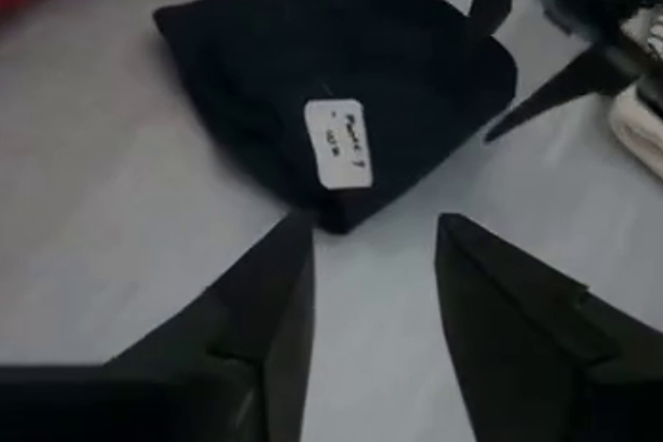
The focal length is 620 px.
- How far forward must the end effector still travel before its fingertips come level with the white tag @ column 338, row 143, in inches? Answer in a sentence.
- Moving straight along its axis, the tool tip reaches the level of the white tag @ column 338, row 143 after 9.3 in.
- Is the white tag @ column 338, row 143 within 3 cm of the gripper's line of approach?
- no
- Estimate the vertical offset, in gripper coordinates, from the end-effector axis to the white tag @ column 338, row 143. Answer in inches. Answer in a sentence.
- The gripper's vertical error to the white tag @ column 338, row 143, expressed in its own frame, is 2.7 in down.
